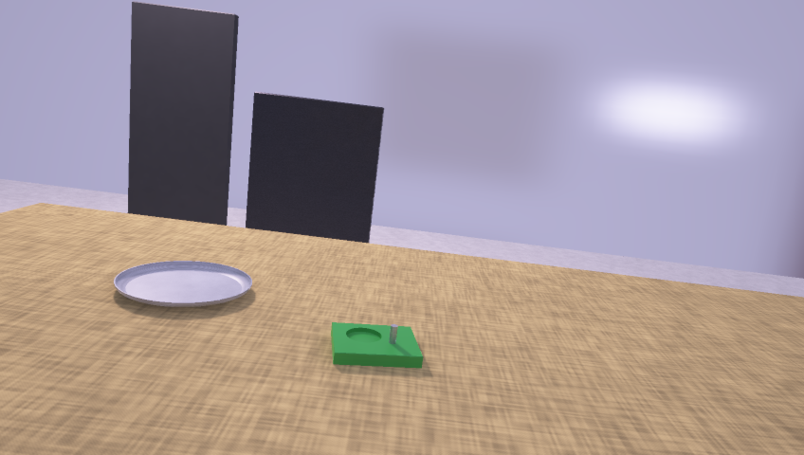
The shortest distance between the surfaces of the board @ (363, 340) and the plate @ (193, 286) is 109 millimeters.
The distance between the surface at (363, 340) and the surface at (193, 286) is 211 millimeters.
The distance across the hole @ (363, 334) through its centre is 32 millimeters.
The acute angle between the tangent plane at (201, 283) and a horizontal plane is 0 degrees.
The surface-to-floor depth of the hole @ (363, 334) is 4 millimeters.
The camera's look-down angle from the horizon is 12 degrees.
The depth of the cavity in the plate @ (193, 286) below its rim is 8 millimeters.
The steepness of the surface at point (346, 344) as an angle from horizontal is 2 degrees.
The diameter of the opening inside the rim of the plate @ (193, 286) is 133 millimeters.
